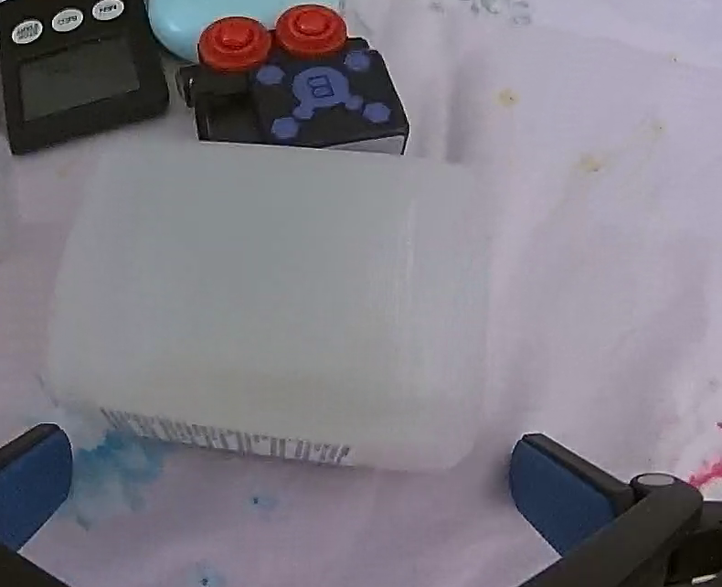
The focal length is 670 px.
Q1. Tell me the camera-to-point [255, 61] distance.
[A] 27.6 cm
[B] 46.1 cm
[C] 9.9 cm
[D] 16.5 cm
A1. D

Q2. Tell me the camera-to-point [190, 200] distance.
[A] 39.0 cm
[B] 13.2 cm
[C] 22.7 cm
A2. B

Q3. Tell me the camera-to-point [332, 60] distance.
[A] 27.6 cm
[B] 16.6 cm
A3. B

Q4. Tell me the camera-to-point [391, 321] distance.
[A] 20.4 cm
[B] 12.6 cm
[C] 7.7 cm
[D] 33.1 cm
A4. B

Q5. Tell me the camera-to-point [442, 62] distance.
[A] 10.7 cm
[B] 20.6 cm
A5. B

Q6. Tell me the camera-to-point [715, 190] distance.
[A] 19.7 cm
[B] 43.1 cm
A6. A

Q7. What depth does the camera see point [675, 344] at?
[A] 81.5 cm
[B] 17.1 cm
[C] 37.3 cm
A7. B

